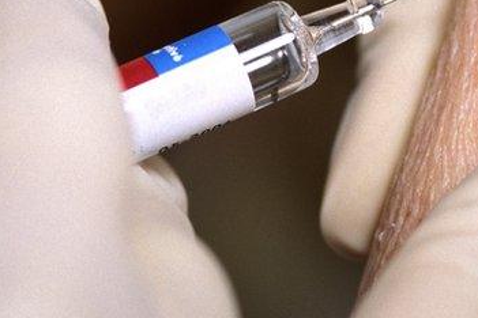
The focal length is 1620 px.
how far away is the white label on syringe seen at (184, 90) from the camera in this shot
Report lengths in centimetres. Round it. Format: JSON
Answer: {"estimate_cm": 23}
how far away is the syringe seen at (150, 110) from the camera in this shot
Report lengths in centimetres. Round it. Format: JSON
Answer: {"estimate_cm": 23}
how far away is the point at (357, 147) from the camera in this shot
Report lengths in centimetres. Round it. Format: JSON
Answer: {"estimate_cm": 28}
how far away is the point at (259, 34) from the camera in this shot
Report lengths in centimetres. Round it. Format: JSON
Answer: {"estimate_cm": 24}
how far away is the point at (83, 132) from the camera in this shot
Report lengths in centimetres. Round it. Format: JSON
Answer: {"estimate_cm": 20}
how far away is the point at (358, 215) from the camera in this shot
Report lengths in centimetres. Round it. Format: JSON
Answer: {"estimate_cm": 28}
